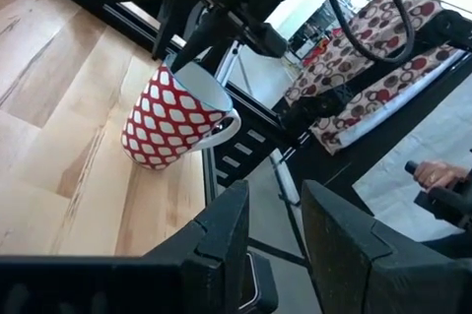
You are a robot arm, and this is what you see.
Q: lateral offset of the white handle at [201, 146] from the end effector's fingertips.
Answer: 2.6 inches left
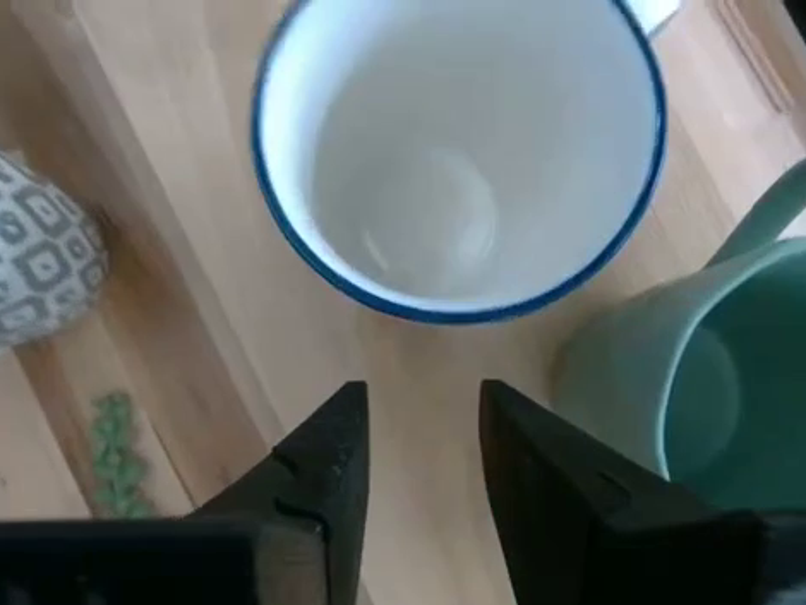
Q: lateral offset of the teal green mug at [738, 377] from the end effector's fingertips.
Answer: 4.9 inches right
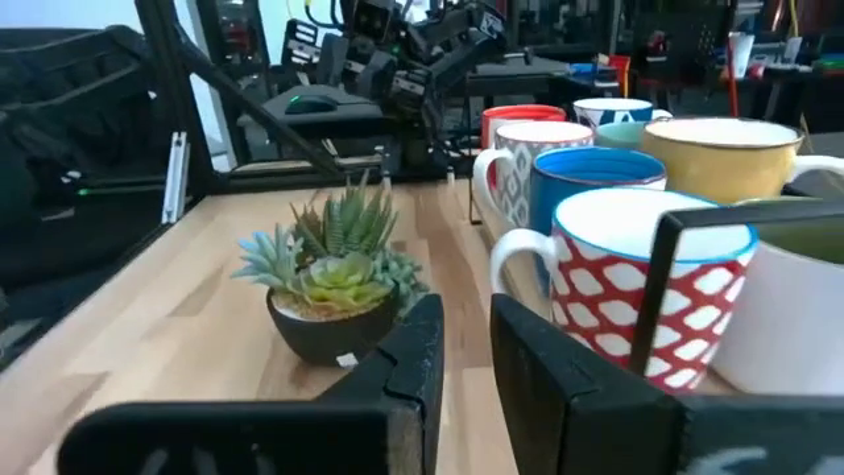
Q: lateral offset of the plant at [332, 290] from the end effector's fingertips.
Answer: 3.1 inches left
